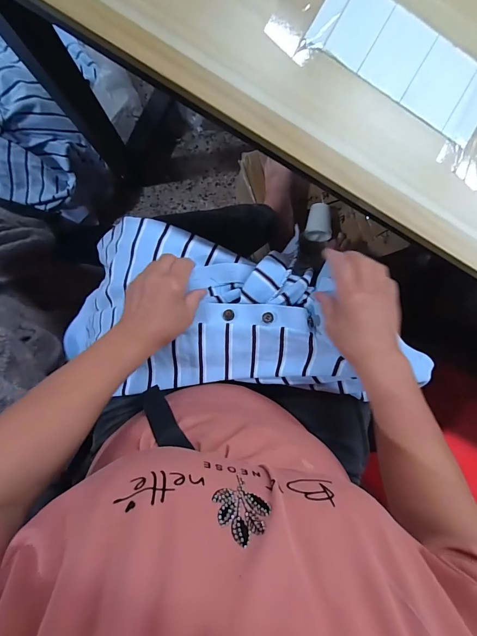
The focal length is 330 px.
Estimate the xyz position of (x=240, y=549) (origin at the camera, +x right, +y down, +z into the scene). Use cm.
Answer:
(0.1, 13.0, 18.5)

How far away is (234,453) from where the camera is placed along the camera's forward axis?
282mm

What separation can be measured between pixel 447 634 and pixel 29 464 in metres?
0.300

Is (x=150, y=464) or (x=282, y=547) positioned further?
(x=150, y=464)

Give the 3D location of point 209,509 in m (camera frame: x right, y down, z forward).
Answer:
(-0.018, 0.116, 0.199)

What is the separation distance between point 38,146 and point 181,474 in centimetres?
88.1

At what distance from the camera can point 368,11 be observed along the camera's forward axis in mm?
310

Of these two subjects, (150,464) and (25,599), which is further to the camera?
(150,464)

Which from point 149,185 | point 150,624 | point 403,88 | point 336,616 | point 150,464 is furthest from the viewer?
point 149,185

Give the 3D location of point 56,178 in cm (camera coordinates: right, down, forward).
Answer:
(-43.7, -33.4, 78.8)

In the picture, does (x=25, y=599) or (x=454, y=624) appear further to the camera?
(x=454, y=624)

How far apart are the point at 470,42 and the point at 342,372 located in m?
0.357

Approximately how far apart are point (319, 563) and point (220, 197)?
0.953 m

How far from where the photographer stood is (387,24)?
0.313 m

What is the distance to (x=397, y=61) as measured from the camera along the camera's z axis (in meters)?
0.316

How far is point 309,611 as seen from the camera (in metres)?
0.166

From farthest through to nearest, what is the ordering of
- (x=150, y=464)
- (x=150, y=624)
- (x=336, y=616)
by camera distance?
(x=150, y=464) > (x=336, y=616) > (x=150, y=624)

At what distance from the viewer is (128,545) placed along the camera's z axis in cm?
17.4

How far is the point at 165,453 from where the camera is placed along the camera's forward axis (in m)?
0.232

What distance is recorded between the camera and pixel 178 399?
1.169 feet

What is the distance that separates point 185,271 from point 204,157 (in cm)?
72.9

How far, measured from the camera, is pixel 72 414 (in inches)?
11.83

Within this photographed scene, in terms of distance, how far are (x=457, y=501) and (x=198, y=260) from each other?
0.371m
